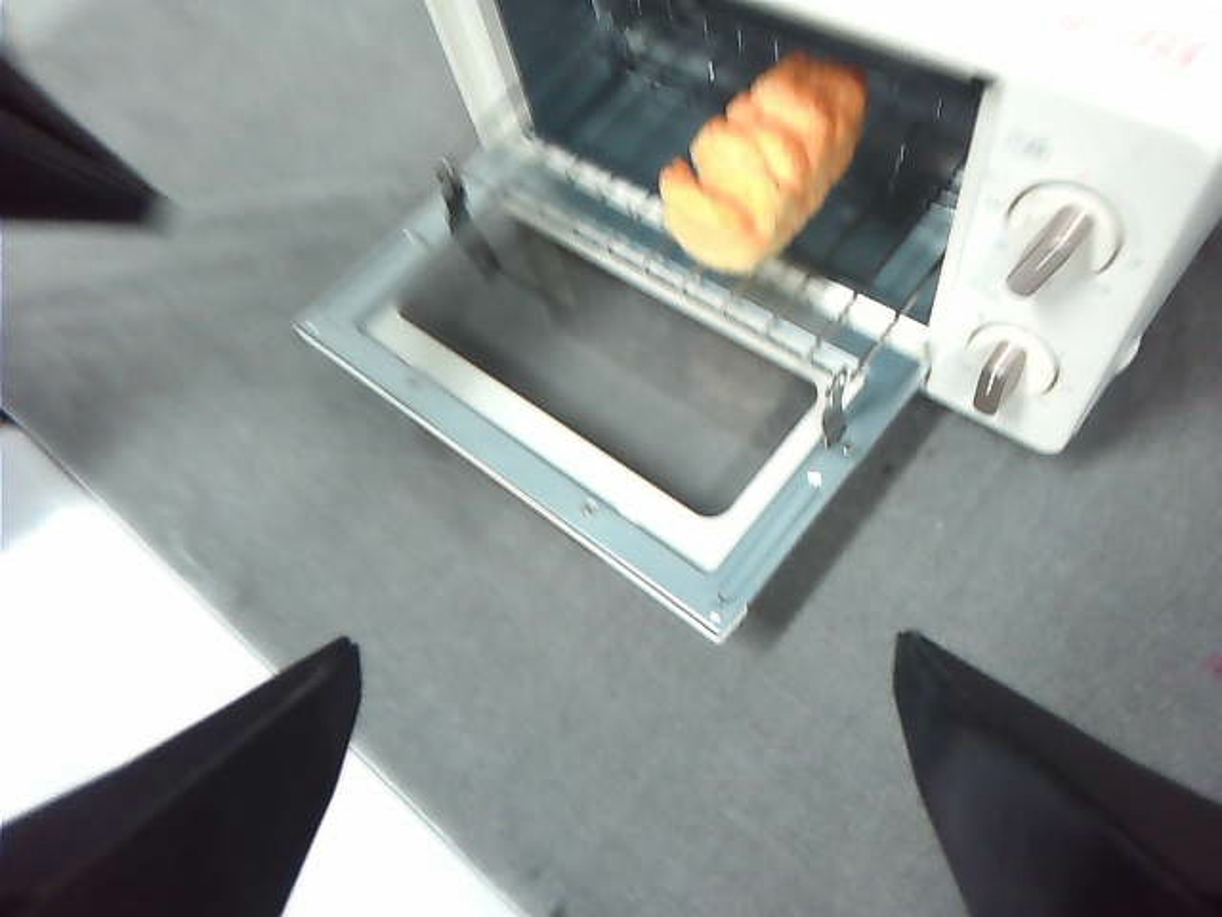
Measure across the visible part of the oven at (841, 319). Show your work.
Actual size ≈ 40.4 cm
Opposite edges: (300, 319), (1148, 319)
Size in pixels = 1148 - 300 = 848 px
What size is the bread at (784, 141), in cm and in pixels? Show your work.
Actual size ≈ 10.9 cm
Opposite edges: (685, 251), (852, 67)
Size in pixels = √((852 - 685)² + (251 - 67)²) = 248 px
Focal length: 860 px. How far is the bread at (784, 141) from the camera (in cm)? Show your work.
Distance = focal length · actual size / size in pixels = 860 · 10.9 / 248 = 37.8 cm
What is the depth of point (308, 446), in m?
0.485
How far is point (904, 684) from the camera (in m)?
0.117
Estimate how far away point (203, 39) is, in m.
0.691
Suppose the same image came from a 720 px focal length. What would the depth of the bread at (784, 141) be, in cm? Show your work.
Distance = focal length · actual size / size in pixels = 720 · 10.9 / 248 = 31.6 cm
